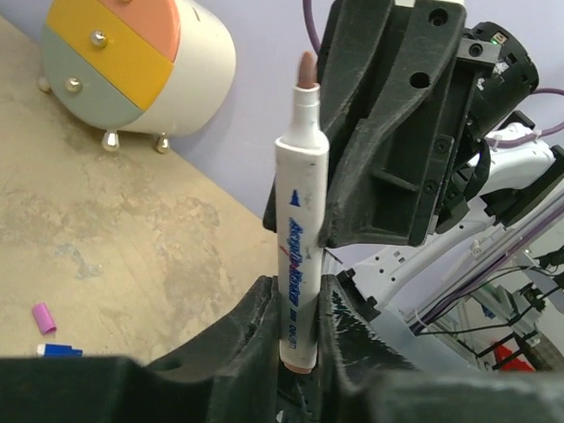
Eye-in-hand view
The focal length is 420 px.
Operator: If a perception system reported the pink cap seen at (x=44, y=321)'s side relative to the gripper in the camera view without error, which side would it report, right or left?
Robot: left
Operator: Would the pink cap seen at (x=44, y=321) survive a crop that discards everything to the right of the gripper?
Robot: yes
